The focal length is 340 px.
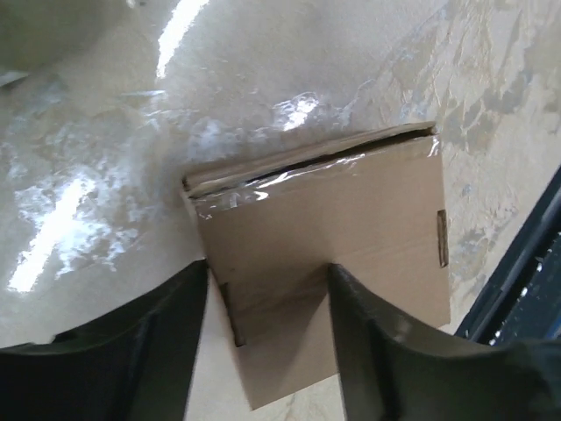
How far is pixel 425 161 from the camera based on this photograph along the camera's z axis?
0.148m

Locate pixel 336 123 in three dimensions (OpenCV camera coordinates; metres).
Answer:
(0.029, -0.052, 0.197)

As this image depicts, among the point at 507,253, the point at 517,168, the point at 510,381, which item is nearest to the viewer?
the point at 510,381

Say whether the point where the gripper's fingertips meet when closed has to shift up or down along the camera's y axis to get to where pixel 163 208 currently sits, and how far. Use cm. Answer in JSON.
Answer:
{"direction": "up", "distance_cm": 2.7}

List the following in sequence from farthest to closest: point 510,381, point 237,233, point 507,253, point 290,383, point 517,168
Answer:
point 507,253 → point 517,168 → point 290,383 → point 237,233 → point 510,381

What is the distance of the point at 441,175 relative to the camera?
15.3cm

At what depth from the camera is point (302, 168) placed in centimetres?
13.3

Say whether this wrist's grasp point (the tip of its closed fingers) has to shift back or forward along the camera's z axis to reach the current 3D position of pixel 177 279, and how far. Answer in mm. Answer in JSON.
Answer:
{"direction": "back", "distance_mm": 30}

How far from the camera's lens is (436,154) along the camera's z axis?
149mm

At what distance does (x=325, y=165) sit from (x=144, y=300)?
0.264ft

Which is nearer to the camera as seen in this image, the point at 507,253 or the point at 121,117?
the point at 121,117

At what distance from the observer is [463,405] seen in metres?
0.046

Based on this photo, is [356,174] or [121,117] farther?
[121,117]

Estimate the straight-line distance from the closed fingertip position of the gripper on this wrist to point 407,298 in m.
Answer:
0.070

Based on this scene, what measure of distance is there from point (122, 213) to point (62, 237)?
0.096 feet

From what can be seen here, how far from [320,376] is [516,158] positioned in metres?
0.216

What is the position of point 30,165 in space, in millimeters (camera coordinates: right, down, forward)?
(-116, -22, 153)

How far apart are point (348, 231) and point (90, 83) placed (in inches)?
5.22

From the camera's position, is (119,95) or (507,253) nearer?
(119,95)

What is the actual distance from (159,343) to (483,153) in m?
0.242

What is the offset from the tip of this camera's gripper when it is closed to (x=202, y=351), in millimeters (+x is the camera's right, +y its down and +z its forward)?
(-42, 58, 55)

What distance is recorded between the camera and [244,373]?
145 mm

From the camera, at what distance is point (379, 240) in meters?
0.150

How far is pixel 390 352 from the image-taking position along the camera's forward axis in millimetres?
66

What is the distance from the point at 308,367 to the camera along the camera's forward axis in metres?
0.155

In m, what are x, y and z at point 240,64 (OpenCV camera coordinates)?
(-0.023, -0.075, 0.172)

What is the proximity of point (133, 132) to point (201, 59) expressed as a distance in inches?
1.91
